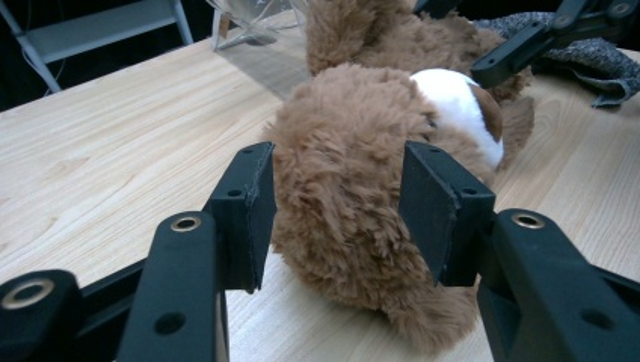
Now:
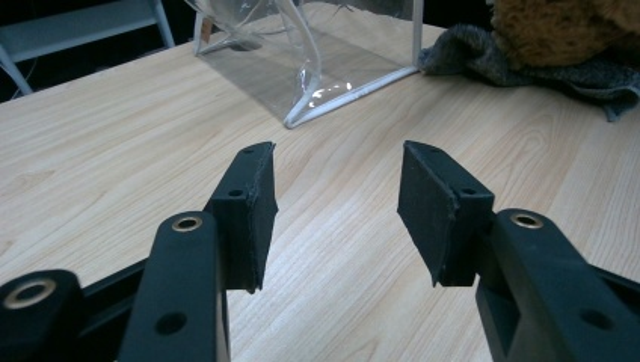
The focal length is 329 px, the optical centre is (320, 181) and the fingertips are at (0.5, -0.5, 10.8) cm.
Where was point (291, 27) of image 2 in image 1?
[303, 21]
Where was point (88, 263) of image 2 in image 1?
[122, 236]
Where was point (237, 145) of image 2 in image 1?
[253, 133]
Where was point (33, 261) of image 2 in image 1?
[76, 234]
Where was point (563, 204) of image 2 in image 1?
[565, 185]
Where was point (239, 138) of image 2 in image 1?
[255, 126]
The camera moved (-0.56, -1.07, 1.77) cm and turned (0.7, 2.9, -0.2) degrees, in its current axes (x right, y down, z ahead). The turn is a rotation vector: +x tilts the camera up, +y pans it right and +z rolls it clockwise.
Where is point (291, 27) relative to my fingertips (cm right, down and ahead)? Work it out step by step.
Same point in image 1: (303, 21)
Lens distortion: small
Corrected for the turn = (303, 21) rotated by (-0.7, -2.9, 0.2) degrees = (287, 25)
Disparity in x = 287 - 291 = -4 px, too small to triangulate
Depth by eye ≈ 28.8 cm
Right of the camera = (x - centre x) × depth / focal length = (291 - 320) × 28.8 / 329 = -2.5 cm
Down from the camera = (y - centre y) × depth / focal length = (27 - 181) × 28.8 / 329 = -13.5 cm
From the fingertips = (right, down, depth) - fingertips = (-2.5, -13.5, 28.8) - (0.5, -0.5, 10.8) = (-3.0, -13.0, 18.0) cm
Would the fingertips close on that exact spot? no
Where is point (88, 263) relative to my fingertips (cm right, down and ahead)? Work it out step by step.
Same point in image 1: (122, 236)
Lens distortion: small
Corrected for the turn = (122, 236) rotated by (-0.7, -2.9, 0.2) degrees = (98, 241)
Disparity in y = 241 - 263 = -22 px
Pixels from centre = 241 - 181 = 60 px
Depth = (focal length × move down - pixels from centre × move ahead) / disparity = (329 × (-1.07) - 60 × 1.77) / (-22) = (-352.03 - 106.2) / (-22) = -458.23 / (-22) = 20.8 cm
Right of the camera = (x - centre x) × depth / focal length = (88 - 320) × 20.8 / 329 = -14.7 cm
Down from the camera = (y - centre y) × depth / focal length = (263 - 181) × 20.8 / 329 = 5.2 cm
From the fingertips = (right, down, depth) - fingertips = (-14.7, 5.2, 20.8) - (0.5, -0.5, 10.8) = (-15.2, 5.7, 10.0) cm
Would the fingertips close on that exact spot? no
